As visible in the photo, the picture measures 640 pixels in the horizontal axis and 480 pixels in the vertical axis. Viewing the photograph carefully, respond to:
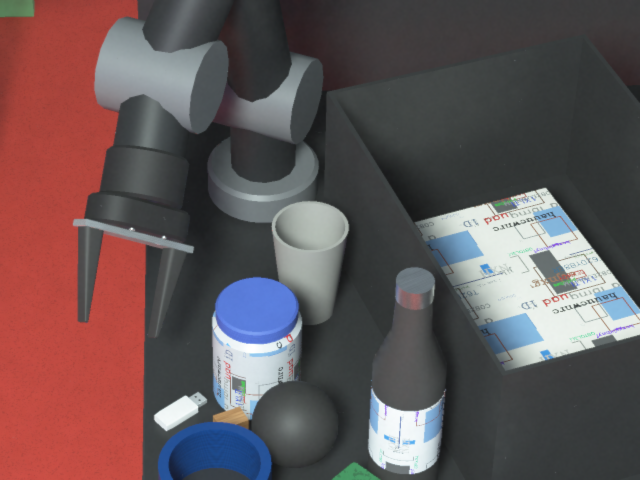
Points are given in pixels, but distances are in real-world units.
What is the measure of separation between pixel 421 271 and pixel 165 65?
30.1cm

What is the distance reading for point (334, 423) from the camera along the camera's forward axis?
69.32 inches

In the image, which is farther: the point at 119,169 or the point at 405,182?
the point at 405,182

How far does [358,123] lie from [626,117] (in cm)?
24.5

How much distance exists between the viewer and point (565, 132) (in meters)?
2.04

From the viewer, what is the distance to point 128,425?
10.106ft

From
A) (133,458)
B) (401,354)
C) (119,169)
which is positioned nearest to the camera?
(401,354)

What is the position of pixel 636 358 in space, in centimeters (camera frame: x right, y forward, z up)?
(25.4, 168.6, -9.5)

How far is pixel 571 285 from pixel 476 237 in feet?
0.35

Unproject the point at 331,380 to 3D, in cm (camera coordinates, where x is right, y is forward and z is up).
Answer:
(1.0, 186.7, -12.5)

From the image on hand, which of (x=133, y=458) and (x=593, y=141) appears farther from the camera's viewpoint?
(x=133, y=458)

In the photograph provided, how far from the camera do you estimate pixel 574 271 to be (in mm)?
1894

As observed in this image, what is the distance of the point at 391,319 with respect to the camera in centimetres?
187.4

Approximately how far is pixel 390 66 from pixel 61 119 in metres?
1.43

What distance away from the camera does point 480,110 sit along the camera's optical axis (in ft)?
6.49

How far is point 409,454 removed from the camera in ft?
5.63

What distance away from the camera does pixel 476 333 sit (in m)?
1.67
